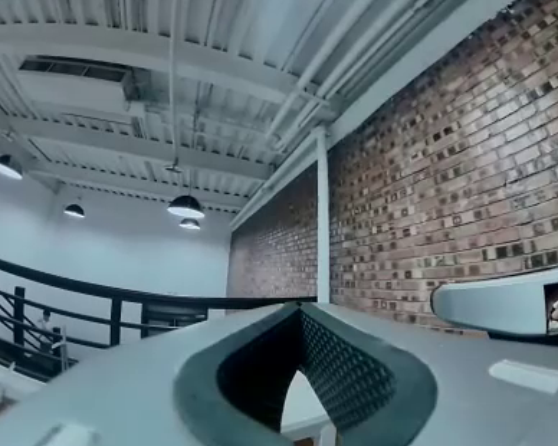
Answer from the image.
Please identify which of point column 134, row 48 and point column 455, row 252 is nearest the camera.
Point column 455, row 252 is nearer the lens.
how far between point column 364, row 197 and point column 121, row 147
3.45 m
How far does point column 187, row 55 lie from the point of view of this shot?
Maybe 1.46 m.
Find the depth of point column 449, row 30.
Close to 0.80 m.
